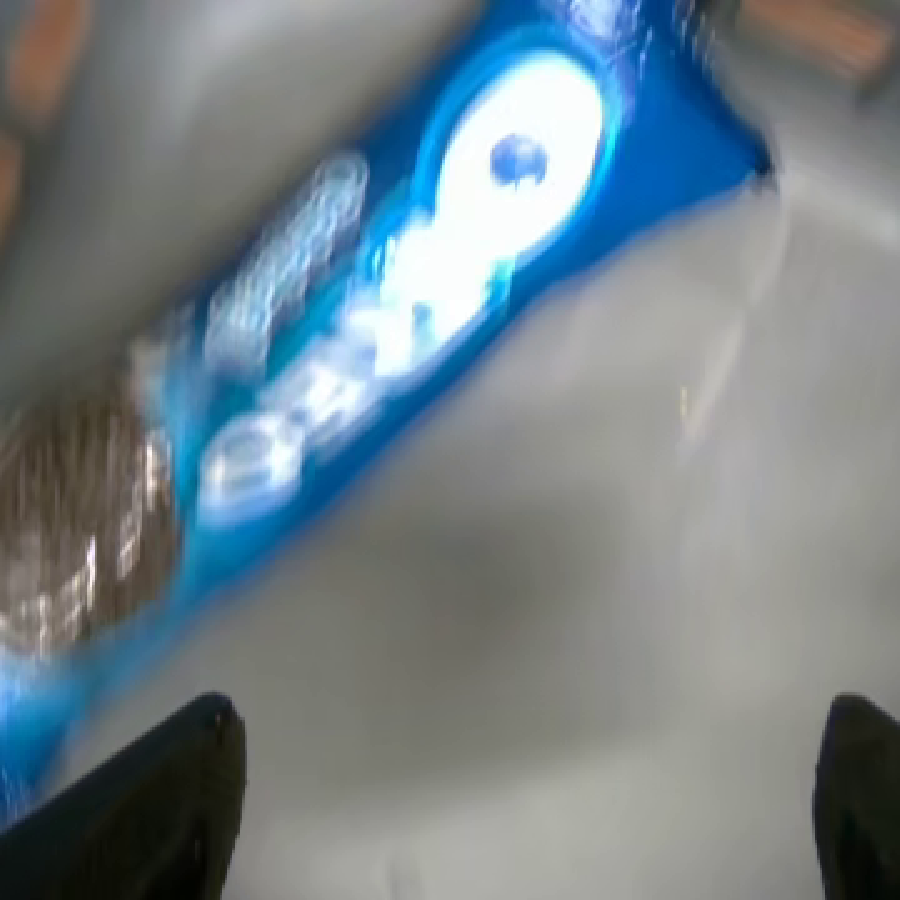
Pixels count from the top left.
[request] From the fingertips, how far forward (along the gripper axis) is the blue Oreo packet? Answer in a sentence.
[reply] Depth-wise, along the approach, the blue Oreo packet lies in front of the fingers by 6.3 cm.
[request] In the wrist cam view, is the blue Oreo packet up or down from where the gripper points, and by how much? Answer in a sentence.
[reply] For the arm to point straight at the blue Oreo packet, its up/down shift in the gripper's own frame is 6.1 cm up.
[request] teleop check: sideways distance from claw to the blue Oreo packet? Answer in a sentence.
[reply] For the fingers to line up with the blue Oreo packet, the hand should shift 0.8 cm to the right.
